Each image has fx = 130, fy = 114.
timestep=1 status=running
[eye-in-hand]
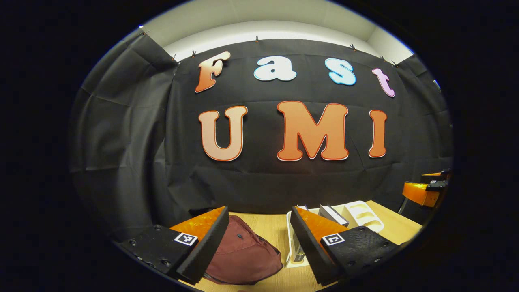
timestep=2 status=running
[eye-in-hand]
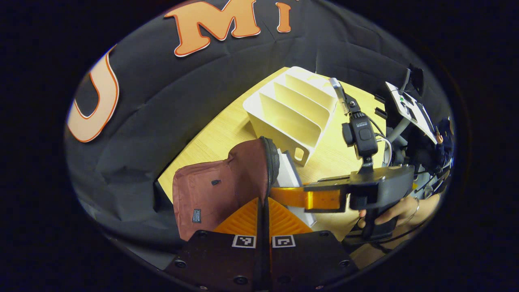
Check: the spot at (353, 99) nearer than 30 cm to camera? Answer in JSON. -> {"value": true}
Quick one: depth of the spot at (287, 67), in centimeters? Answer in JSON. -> {"value_cm": 81.4}
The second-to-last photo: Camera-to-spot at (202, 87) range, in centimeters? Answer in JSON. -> {"value_cm": 66.2}
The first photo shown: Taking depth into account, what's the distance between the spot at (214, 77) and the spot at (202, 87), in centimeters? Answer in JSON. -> {"value_cm": 10.6}
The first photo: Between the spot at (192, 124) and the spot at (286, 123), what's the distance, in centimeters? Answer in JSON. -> {"value_cm": 54.0}
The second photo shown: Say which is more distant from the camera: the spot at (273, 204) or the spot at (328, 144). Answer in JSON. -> {"value": "spot at (328, 144)"}
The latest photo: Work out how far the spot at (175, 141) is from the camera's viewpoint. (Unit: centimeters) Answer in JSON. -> {"value_cm": 44.9}
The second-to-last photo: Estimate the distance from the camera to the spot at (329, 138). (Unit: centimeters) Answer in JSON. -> {"value_cm": 56.6}
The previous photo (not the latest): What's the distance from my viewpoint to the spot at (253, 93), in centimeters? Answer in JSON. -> {"value_cm": 62.0}
